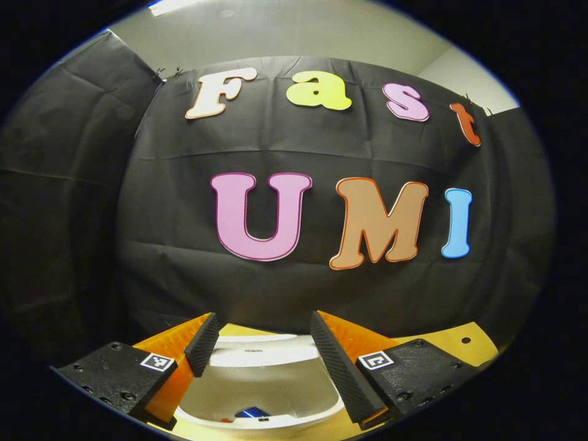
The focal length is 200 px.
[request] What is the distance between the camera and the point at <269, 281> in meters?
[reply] About 0.590 m from the camera.
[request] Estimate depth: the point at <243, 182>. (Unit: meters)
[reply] 0.569 m, roughly.
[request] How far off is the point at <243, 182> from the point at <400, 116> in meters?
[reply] It's about 0.615 m.
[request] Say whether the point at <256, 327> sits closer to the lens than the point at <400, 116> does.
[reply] no
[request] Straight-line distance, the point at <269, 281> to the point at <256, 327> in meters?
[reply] About 0.239 m.
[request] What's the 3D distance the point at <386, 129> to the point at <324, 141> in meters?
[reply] Close to 0.232 m.
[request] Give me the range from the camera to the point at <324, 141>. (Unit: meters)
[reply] 0.549 m.
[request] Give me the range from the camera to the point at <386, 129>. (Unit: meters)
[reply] I'd say 0.530 m.
